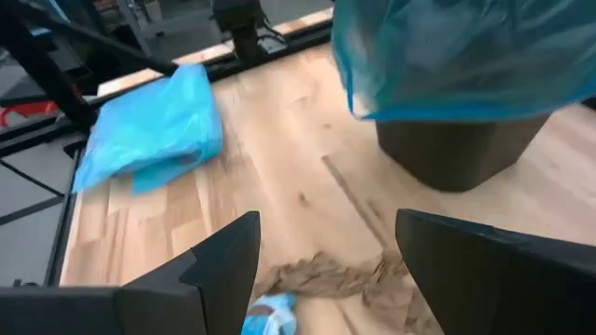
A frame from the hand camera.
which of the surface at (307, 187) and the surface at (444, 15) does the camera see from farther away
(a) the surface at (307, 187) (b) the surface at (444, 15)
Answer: (a) the surface at (307, 187)
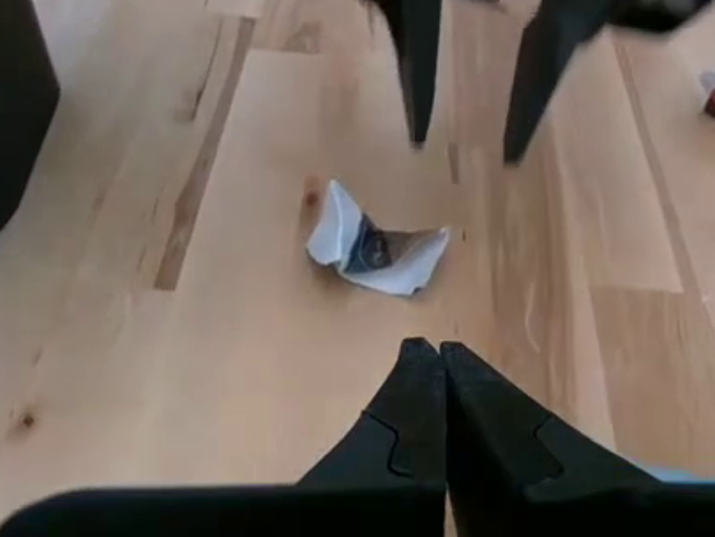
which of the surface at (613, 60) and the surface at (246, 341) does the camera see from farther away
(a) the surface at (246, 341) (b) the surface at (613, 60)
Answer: (b) the surface at (613, 60)
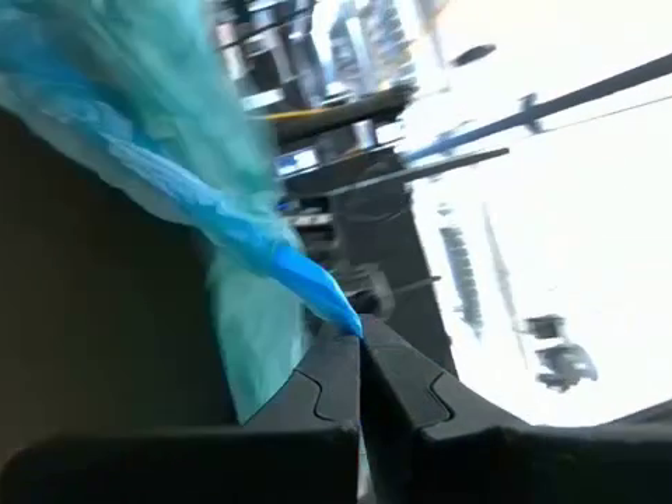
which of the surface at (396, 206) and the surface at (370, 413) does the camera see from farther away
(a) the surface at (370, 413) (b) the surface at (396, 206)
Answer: (b) the surface at (396, 206)
